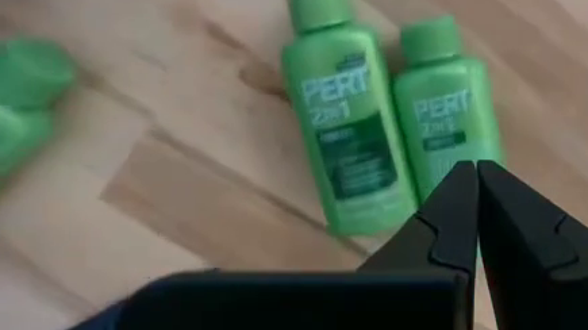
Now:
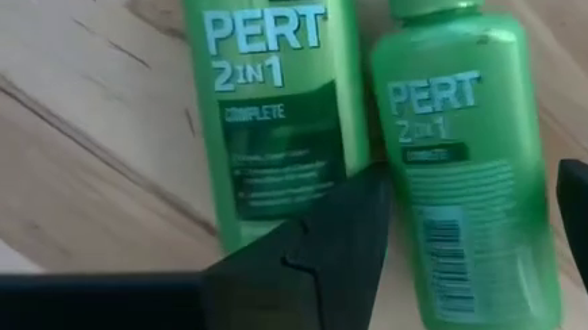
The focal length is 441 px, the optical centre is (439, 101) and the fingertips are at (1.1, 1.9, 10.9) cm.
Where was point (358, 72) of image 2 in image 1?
[391, 99]
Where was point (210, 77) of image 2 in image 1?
[309, 118]
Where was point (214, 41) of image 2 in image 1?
[308, 97]
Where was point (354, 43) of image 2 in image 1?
[386, 83]
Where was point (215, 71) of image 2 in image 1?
[311, 114]
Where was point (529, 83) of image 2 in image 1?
[491, 96]
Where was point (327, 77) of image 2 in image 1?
[375, 108]
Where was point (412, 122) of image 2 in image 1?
[431, 123]
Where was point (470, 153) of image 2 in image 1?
[466, 138]
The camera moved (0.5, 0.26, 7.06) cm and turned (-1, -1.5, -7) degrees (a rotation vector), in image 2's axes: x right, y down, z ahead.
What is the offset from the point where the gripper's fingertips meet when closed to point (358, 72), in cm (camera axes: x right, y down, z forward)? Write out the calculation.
Match in image 1: (391, 99)
Lens distortion: small
With the camera's turn undone = (391, 99) rotated by (1, 1.5, 7) degrees = (404, 86)
Parallax in x = 404 - 358 = 46 px
Pixels from centre = 404 - 439 = -35 px
Depth = (focal length · move right - pixels from centre · move ahead) / parallax = (441 · 0.5 - (-35) · 7.06) / 46 = (220.5 - (-247.1)) / 46 = 467.6 / 46 = 10.2 cm
Right of the camera = (x - centre x) · depth / focal length = (358 - 439) · 10.2 / 441 = -1.9 cm
Down from the camera = (y - centre y) · depth / focal length = (72 - 101) · 10.2 / 441 = -0.7 cm
Offset = (right, down, depth) - fingertips = (-1.9, -0.7, 10.2) - (1.1, 1.9, 10.9) = (-3.0, -2.6, -0.7) cm
If I closed now, would that point be between the fingertips? no
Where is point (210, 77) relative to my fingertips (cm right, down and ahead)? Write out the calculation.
Match in image 1: (309, 118)
Lens distortion: small
With the camera's turn undone = (309, 118) rotated by (1, 1.5, 7) degrees = (321, 95)
Parallax in x = 321 - 210 = 111 px
Pixels from centre = 321 - 439 = -118 px
Depth = (focal length · move right - pixels from centre · move ahead) / parallax = (441 · 0.5 - (-118) · 7.06) / 111 = (220.5 - (-833.08)) / 111 = 1053.58 / 111 = 9.5 cm
Right of the camera = (x - centre x) · depth / focal length = (210 - 439) · 9.5 / 441 = -4.9 cm
Down from the camera = (y - centre y) · depth / focal length = (77 - 101) · 9.5 / 441 = -0.5 cm
Offset = (right, down, depth) - fingertips = (-4.9, -0.5, 9.5) - (1.1, 1.9, 10.9) = (-6.0, -2.4, -1.4) cm
If I closed now, would that point be between the fingertips? no
